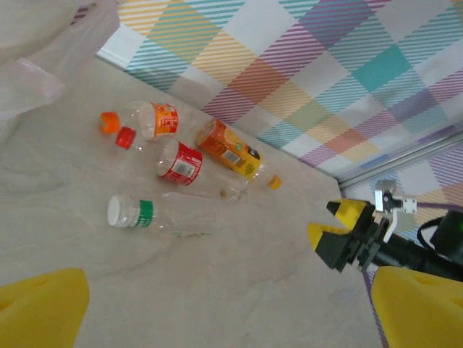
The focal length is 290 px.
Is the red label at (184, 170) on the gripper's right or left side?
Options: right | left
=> left
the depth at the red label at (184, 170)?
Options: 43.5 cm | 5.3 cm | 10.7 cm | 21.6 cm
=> 43.5 cm
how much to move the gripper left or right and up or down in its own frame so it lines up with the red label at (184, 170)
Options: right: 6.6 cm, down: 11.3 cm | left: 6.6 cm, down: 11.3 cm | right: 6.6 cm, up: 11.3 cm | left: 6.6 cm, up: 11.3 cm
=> left: 6.6 cm, down: 11.3 cm
